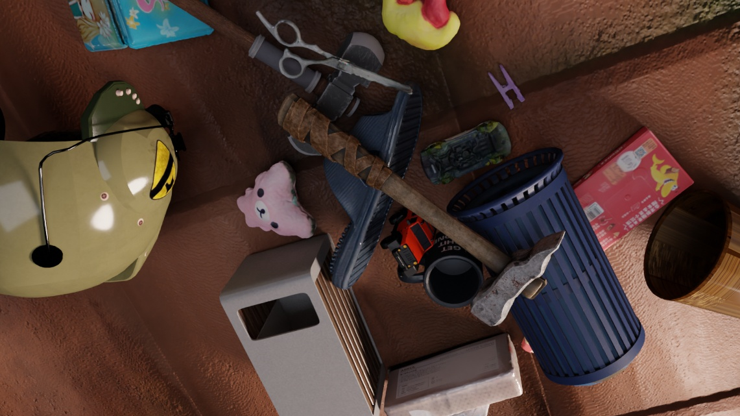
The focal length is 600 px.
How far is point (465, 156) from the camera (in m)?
0.678
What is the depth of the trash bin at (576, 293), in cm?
68.0
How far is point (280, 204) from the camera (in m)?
0.703
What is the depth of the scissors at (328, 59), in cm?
59.5
